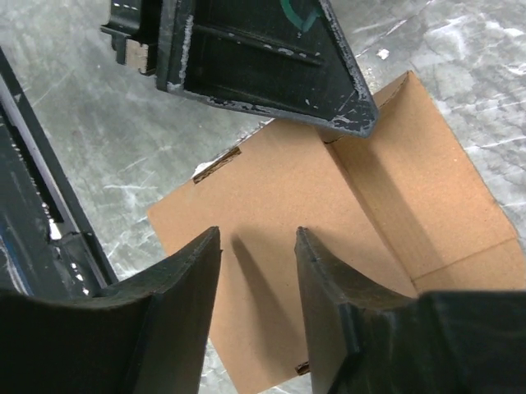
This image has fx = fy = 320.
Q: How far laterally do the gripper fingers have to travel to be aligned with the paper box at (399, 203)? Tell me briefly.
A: Roughly 0.082 metres to the right.
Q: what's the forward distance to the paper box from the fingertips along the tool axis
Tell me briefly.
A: About 0.039 metres.
